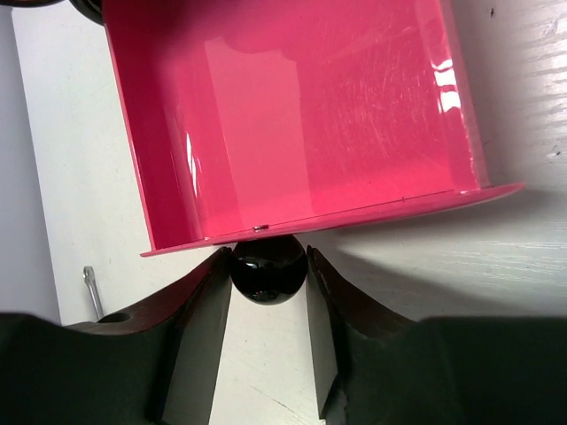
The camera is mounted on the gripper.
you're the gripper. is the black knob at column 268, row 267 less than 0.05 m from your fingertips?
yes
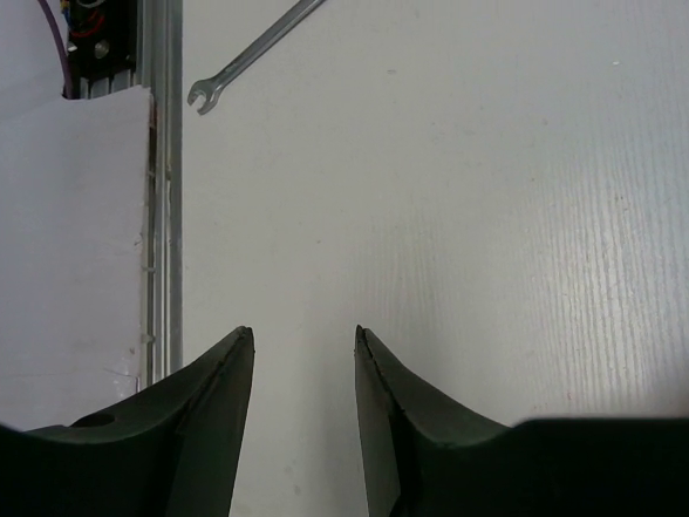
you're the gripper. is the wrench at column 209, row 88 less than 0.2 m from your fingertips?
no
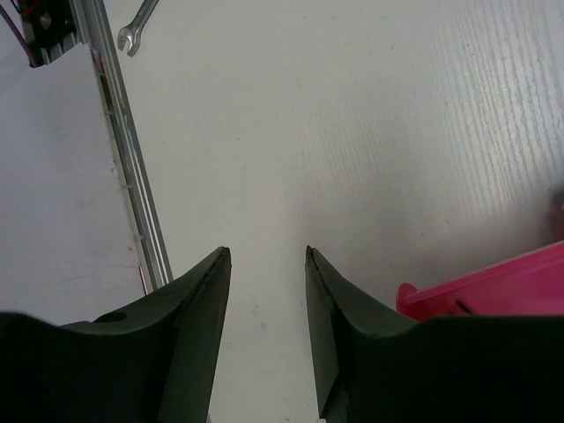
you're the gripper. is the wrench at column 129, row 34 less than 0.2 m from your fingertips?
no
